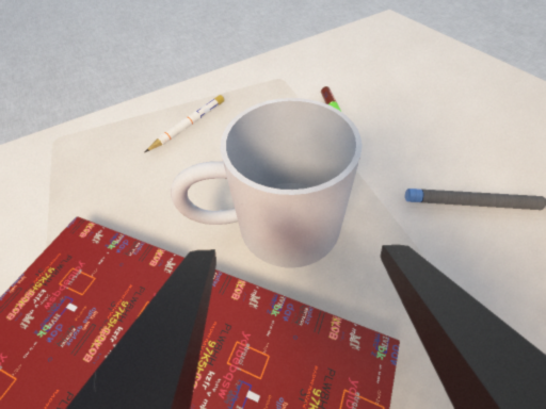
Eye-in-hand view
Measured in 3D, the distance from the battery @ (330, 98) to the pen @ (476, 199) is 161mm.
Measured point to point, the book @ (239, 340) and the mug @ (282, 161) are 126mm apart.
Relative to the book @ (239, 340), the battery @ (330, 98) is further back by 134mm.
